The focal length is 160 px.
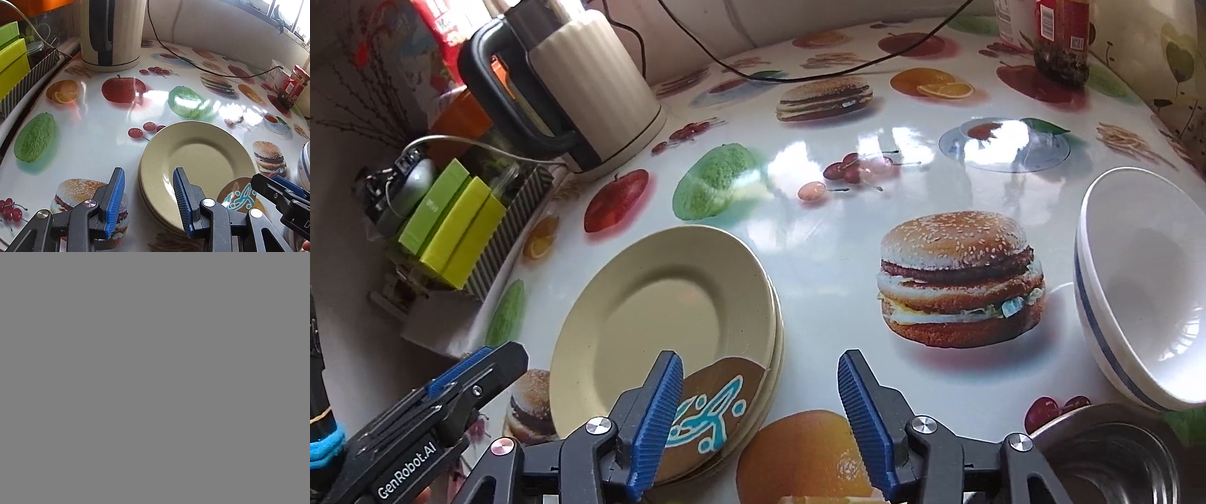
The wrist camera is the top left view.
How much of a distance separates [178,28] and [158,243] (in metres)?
0.57

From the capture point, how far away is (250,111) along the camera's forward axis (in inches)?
12.87

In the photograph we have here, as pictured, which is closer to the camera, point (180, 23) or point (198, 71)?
point (198, 71)

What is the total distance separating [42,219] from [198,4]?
0.59m

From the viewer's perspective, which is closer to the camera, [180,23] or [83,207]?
[83,207]

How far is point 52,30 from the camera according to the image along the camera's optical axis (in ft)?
1.14

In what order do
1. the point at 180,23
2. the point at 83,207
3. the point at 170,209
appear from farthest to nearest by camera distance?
the point at 180,23 > the point at 170,209 > the point at 83,207

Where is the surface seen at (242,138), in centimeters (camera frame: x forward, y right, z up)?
(26.4, 16.0, -2.2)

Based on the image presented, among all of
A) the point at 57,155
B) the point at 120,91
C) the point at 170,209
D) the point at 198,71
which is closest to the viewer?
the point at 170,209

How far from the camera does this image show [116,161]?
200 mm

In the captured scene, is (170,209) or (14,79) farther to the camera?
(14,79)

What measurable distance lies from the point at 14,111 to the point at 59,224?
0.29m

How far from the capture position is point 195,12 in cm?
42.4

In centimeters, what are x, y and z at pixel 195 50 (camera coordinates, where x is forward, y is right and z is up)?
(49.9, 14.1, 25.9)

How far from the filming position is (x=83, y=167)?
0.19m

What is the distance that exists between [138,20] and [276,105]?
432 mm

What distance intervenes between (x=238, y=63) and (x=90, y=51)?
0.51 m

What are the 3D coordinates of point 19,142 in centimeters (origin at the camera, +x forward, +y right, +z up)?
(18.4, -21.0, -2.4)

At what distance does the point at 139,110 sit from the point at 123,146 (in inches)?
2.95

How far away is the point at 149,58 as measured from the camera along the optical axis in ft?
1.31

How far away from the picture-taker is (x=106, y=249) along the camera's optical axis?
129 mm

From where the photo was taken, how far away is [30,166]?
16.9 cm

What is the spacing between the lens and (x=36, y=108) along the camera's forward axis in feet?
0.76
